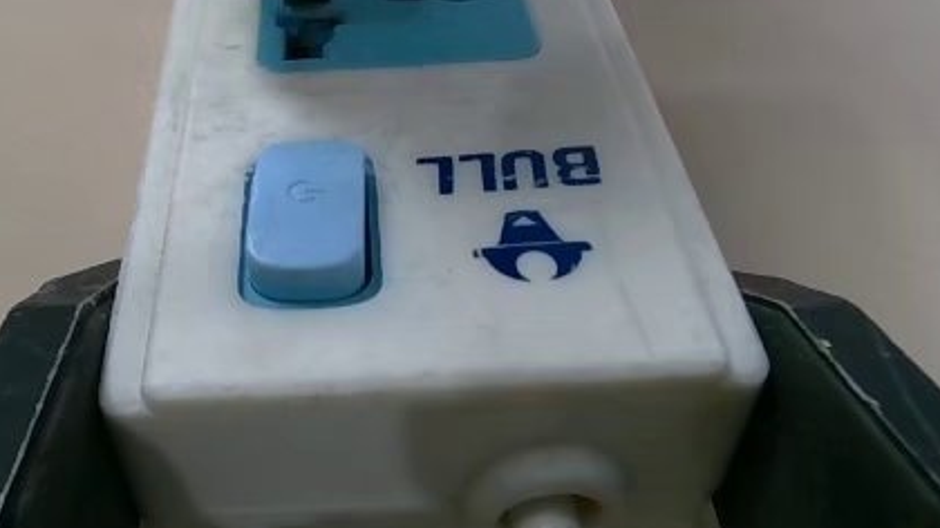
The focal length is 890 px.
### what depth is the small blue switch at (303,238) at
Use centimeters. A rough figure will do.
Approx. 8 centimeters

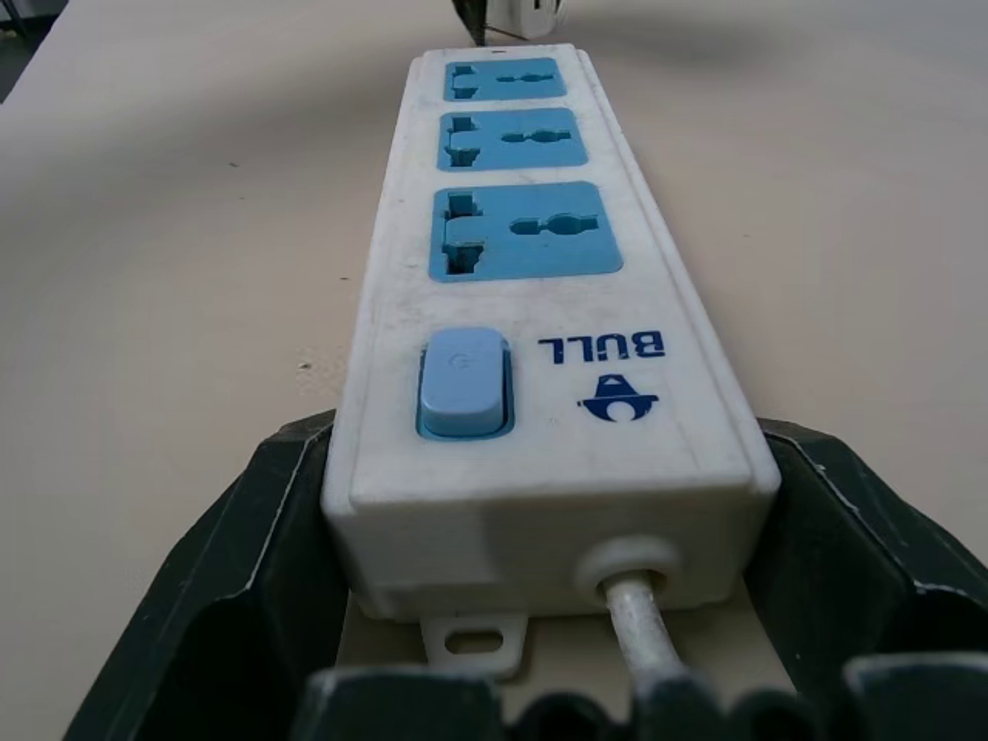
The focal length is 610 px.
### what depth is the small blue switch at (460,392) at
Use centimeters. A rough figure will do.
Approx. 8 centimeters

